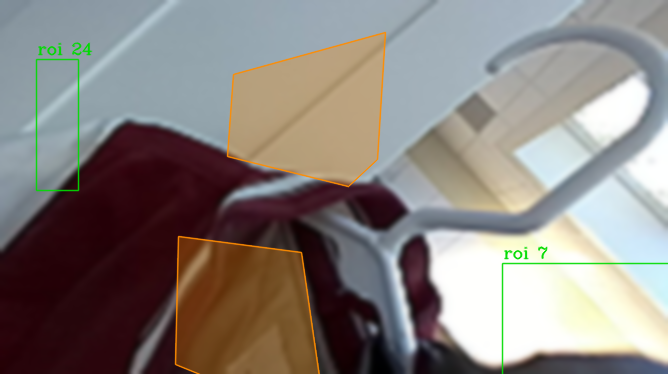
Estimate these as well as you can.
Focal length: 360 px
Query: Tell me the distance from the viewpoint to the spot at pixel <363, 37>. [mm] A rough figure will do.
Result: 357 mm
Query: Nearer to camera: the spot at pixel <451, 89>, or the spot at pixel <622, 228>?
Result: the spot at pixel <451, 89>
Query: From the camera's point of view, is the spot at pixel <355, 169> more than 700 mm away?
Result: no
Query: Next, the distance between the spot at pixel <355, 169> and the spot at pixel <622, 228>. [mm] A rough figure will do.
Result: 2193 mm
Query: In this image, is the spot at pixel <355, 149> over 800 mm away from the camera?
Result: no
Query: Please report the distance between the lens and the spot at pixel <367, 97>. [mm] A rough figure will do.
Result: 349 mm
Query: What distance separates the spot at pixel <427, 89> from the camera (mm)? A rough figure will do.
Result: 346 mm
